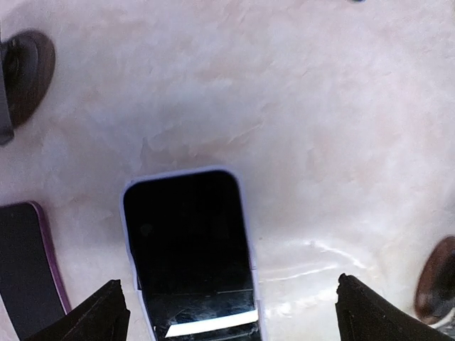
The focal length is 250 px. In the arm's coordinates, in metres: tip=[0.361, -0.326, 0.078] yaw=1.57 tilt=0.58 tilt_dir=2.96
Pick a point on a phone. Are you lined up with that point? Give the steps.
Phone: at (188, 246)
Where the gripper would land: (221, 265)
Error right in the picture ≈ -0.019 m
Error up in the picture ≈ 0.012 m
Picture right, in the arm's axes = (cos(yaw), sin(yaw)) = (cos(1.57), sin(1.57)) = (0.001, 1.000)
Picture up, in the arm's axes = (-sin(yaw), cos(yaw)) = (-1.000, 0.001)
Move = error right * picture right + error up * picture up = -0.019 * (0.001, 1.000) + 0.012 * (-1.000, 0.001) = (-0.012, -0.019) m
Target = tip + move = (0.361, -0.326) + (-0.012, -0.019) = (0.349, -0.345) m
Length of the move = sqrt((-0.012)^2 + (-0.019)^2) = 0.022 m
Lined up (within 0.02 m)? 0.022 >= 0.02, so no
